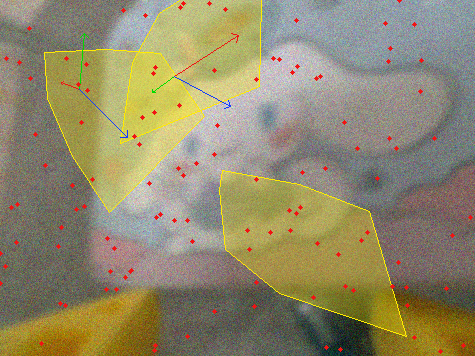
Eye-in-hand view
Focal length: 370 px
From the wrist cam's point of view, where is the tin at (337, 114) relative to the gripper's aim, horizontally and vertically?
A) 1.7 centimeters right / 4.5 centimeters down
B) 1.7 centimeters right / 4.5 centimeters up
B
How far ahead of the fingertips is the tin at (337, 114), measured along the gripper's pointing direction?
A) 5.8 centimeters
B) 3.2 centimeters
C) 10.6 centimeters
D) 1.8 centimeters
D
